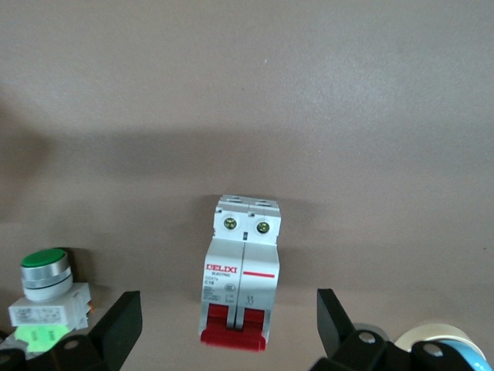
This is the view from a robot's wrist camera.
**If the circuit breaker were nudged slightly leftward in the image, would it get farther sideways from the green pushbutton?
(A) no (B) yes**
(A) no

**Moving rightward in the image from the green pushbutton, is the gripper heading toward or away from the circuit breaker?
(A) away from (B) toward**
(B) toward

